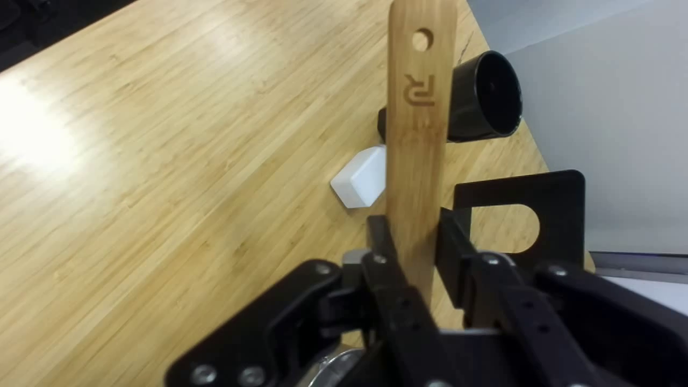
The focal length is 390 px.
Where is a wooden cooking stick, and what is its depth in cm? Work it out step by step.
Location: (419, 69)
Edge pixels: (387, 149), (444, 152)
Size in pixels = sqrt((444 - 387)^2 + (152 - 149)^2) = 57 px
True size: about 2.2 cm
Distance from the camera = focal length * true size / size in pixels = 390 * 2.2 / 57 = 15.1 cm
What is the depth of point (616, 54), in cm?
61.7
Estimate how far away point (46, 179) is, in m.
0.25
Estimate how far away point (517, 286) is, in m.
0.11
